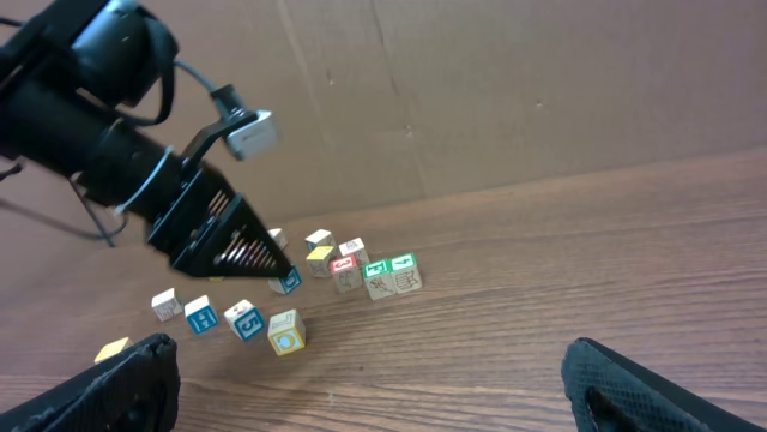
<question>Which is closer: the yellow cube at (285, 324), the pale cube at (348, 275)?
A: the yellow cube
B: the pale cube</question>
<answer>A</answer>
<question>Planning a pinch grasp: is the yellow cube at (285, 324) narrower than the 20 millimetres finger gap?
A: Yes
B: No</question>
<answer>B</answer>
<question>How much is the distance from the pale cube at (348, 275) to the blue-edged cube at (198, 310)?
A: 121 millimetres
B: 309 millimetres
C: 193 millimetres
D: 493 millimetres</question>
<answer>C</answer>
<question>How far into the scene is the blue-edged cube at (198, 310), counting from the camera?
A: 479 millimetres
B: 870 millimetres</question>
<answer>A</answer>
